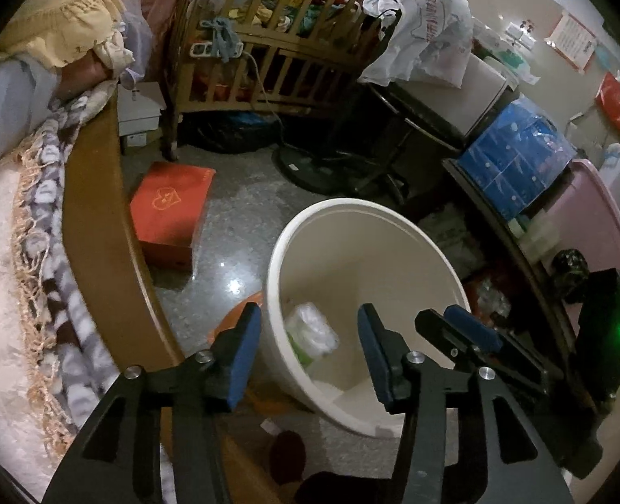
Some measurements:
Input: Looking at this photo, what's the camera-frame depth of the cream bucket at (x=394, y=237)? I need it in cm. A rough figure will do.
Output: 33 cm
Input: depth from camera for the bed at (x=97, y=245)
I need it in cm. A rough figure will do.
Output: 15 cm
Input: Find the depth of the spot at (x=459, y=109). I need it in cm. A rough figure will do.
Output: 73 cm
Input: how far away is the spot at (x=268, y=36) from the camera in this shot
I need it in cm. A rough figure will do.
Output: 60 cm
